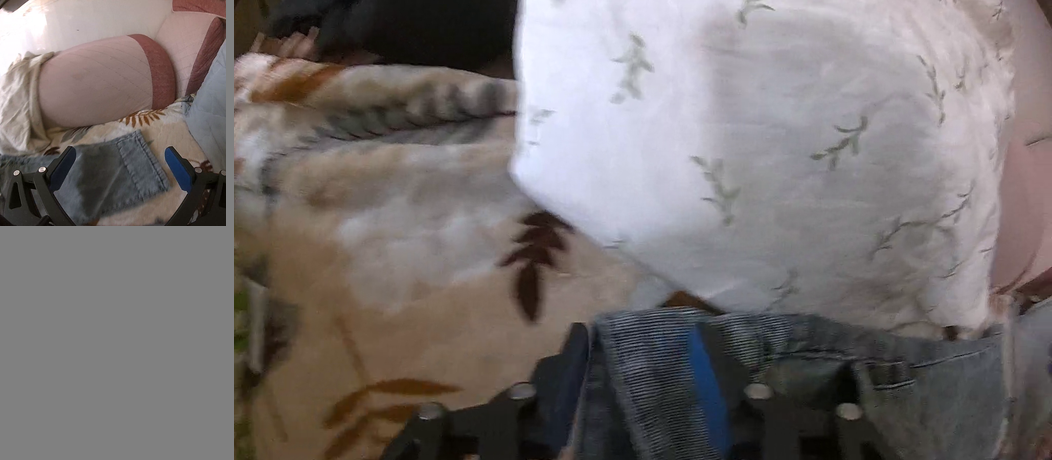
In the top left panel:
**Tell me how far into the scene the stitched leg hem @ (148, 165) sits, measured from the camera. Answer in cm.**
18.9

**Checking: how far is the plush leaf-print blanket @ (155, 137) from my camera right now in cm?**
23.4

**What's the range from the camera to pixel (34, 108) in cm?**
26.5

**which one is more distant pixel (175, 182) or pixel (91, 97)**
pixel (91, 97)

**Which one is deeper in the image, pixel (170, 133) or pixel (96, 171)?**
pixel (170, 133)

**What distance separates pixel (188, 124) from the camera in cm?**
22.2

